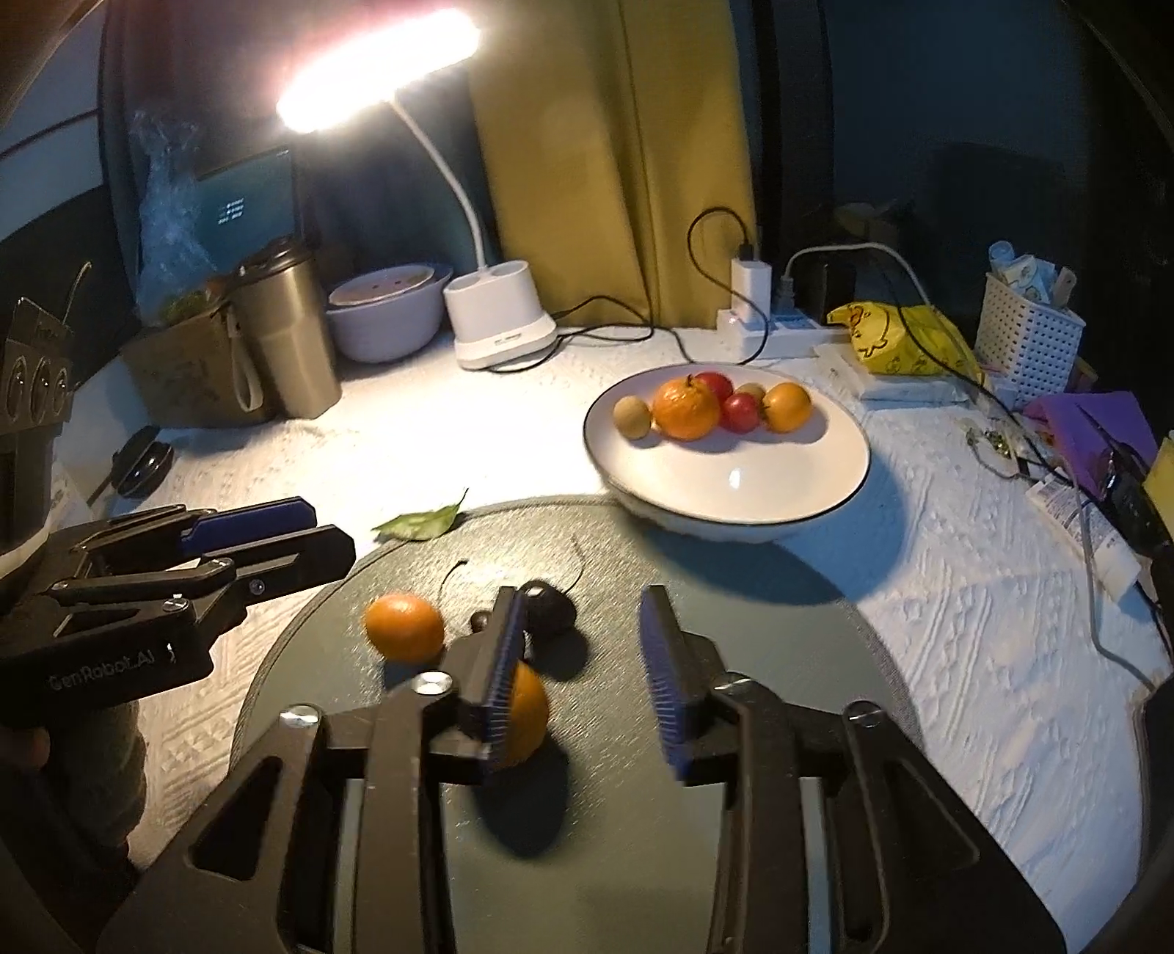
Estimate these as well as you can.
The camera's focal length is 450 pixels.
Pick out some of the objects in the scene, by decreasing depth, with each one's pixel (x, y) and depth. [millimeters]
- white bowl: [403, 316]; 403 mm
- white power strip: [793, 334]; 381 mm
- yellow plastic package: [880, 339]; 308 mm
- red tomato: [722, 387]; 304 mm
- red tomato: [741, 414]; 281 mm
- orange fruit: [787, 406]; 276 mm
- orange fruit: [685, 409]; 273 mm
- green leaf: [425, 526]; 258 mm
- white bowl: [762, 486]; 254 mm
- dark cherry: [550, 611]; 184 mm
- orange fruit: [403, 628]; 174 mm
- orange fruit: [529, 711]; 138 mm
- round gray placemat: [592, 845]; 124 mm

